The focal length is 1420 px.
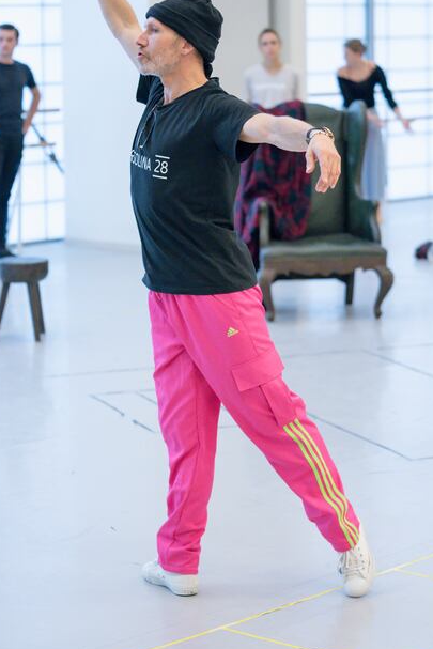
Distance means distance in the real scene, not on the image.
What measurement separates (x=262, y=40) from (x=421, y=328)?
2677mm

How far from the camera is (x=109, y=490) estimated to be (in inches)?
176

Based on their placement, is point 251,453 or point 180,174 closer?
point 180,174

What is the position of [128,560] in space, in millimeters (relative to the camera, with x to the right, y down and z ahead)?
(-236, 638, 3857)

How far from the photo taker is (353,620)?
341 centimetres

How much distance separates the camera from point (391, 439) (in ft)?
16.5

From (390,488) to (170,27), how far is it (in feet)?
5.81

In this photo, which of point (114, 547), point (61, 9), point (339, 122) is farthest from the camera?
point (61, 9)

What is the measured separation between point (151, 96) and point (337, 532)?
120 cm

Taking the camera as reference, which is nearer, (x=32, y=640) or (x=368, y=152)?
(x=32, y=640)

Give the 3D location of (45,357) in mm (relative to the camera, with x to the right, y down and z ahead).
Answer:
(-774, 150, 6458)

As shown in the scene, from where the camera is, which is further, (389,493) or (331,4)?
(331,4)

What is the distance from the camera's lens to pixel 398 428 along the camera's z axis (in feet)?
17.0

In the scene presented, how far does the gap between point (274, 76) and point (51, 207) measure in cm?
266

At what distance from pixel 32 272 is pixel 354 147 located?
6.46ft

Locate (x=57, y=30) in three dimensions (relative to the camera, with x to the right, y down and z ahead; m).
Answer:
(-1.20, -2.22, 10.69)

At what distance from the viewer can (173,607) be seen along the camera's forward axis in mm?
3519

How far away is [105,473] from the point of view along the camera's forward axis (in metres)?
4.66

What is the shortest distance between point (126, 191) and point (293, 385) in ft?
13.7

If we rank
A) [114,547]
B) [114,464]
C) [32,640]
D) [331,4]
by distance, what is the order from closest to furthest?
[32,640], [114,547], [114,464], [331,4]

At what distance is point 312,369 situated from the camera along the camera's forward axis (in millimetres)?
6170

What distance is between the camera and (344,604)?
11.5 ft

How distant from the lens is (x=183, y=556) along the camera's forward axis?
3588 mm
